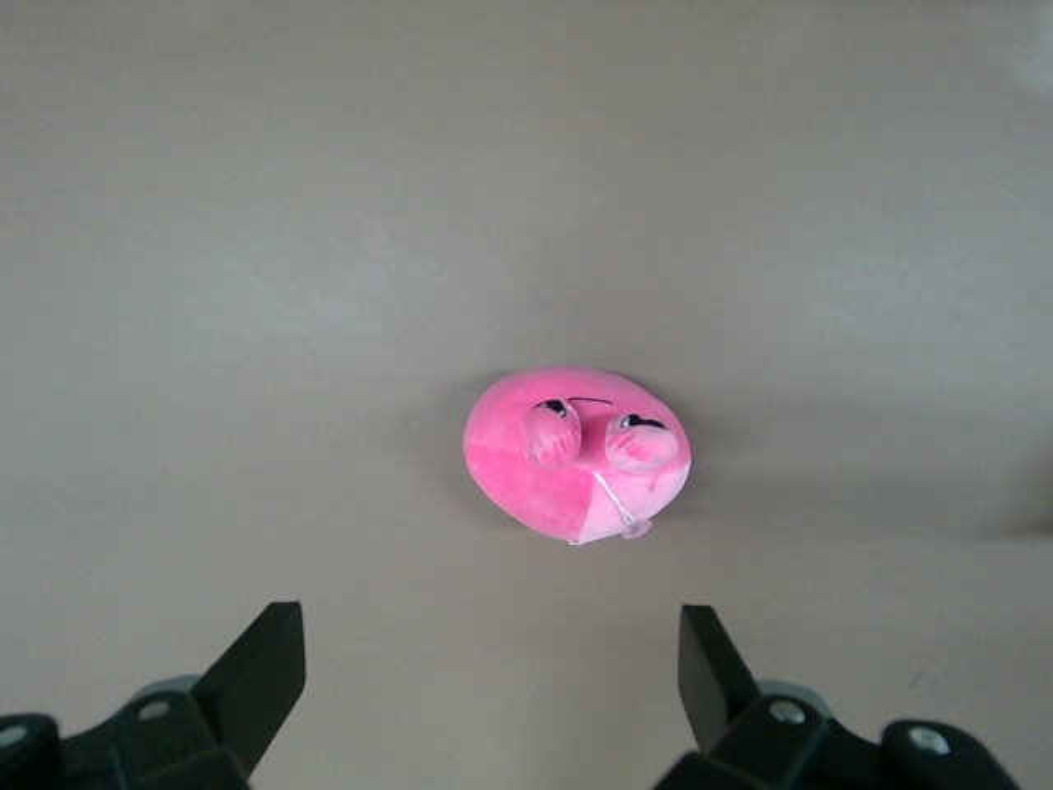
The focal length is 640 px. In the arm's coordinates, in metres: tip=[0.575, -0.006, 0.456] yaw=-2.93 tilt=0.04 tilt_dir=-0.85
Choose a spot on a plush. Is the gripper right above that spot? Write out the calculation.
Plush: at (576, 451)
Where the gripper would land: (528, 463)
Error right in the image ≈ 0.035 m
Error up in the image ≈ 0.013 m
Image right, in the arm's axes = (cos(yaw), sin(yaw)) = (cos(-2.93), sin(-2.93)) = (-0.978, -0.210)
Image up, in the arm's axes = (-sin(yaw), cos(yaw)) = (0.210, -0.978)
Move = error right × image right + error up × image up = 0.035 × (-0.978, -0.210) + 0.013 × (0.210, -0.978) = (-0.032, -0.020) m
New position = tip + move = (0.575, -0.006) + (-0.032, -0.020) = (0.543, -0.026) m
Length of the move = √((-0.032)² + (-0.020)²) = 0.038 m
Lined up (within 0.02 m)? 0.038 ≥ 0.02, so no
